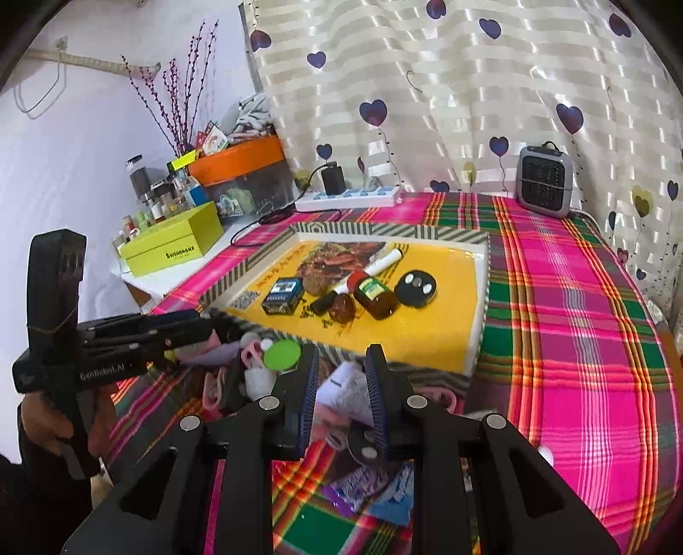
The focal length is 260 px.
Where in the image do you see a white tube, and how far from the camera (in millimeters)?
(345, 384), 173 millimeters

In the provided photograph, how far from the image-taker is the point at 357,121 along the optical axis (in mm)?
535

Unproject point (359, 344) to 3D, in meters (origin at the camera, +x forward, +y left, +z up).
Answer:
(0.238, -0.018, -0.053)

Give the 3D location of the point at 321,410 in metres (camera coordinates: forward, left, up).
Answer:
(0.163, 0.013, -0.084)

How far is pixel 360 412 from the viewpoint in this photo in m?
0.153

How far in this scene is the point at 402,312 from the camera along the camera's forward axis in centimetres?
26.0

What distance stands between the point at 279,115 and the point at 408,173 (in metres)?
0.359

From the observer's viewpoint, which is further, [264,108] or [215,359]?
[264,108]

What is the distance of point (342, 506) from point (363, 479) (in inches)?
0.95

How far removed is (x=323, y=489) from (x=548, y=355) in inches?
8.24

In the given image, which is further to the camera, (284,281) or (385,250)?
(385,250)

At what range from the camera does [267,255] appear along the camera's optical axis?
1.340ft

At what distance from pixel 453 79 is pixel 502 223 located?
32.5 centimetres

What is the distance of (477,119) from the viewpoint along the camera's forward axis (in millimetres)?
400

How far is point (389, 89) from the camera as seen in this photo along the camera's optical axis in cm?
43.1

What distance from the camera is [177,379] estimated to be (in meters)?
0.245

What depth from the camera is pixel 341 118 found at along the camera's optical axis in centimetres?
55.1

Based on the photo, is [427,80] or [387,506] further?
[427,80]
